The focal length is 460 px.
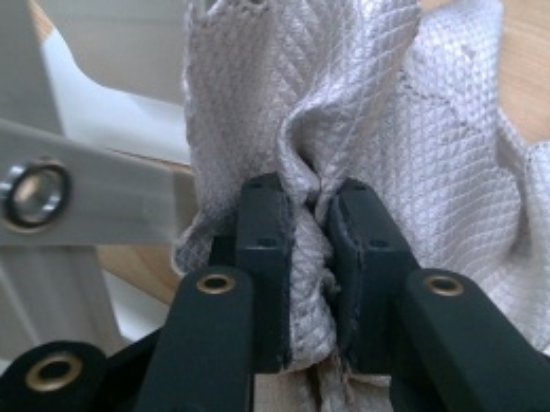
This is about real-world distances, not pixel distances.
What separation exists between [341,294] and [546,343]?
52 mm

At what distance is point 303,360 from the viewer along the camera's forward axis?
8.4 cm

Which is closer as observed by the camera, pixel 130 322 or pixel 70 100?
pixel 130 322

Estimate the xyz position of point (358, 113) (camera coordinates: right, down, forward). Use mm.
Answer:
(17, -18, 91)

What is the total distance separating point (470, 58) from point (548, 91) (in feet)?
0.156

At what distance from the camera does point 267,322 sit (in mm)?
79

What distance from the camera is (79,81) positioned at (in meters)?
0.183

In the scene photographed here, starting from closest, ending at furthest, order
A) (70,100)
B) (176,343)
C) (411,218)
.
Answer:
(176,343) < (411,218) < (70,100)

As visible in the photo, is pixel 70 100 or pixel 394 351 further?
pixel 70 100

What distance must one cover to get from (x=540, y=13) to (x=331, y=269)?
0.149m

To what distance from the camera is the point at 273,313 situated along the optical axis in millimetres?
79

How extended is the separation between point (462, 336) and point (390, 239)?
0.024 meters

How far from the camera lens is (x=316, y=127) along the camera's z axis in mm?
94

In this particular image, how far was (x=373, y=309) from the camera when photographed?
0.081 meters

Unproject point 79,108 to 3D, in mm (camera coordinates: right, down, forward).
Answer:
(-77, -38, 178)

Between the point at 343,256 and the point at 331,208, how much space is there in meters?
0.014

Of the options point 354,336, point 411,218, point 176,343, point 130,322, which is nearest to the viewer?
point 176,343

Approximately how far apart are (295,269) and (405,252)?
2.0 centimetres

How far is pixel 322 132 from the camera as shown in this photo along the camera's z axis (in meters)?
0.094

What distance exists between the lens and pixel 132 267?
0.491 ft

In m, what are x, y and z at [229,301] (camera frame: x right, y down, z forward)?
(-0.007, 0.014, 0.068)

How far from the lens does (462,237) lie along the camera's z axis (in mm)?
118

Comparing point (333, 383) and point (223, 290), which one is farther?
point (333, 383)
